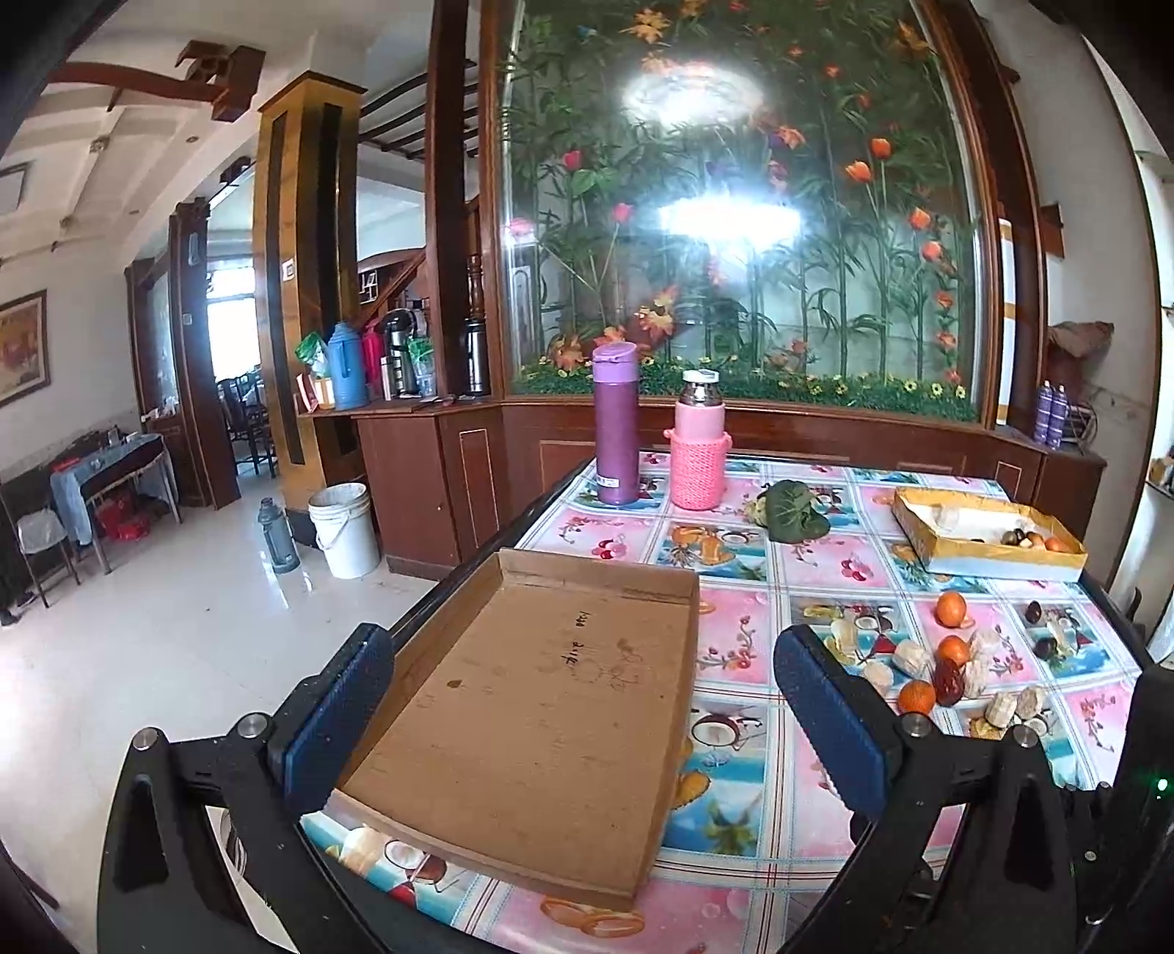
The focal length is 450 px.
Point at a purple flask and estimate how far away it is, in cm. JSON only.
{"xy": [613, 362], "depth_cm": 57.4}
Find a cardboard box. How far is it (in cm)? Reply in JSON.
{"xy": [519, 750], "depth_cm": 26.4}
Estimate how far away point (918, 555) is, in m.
0.444
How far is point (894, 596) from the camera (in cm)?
38.2
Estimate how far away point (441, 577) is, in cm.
179.5
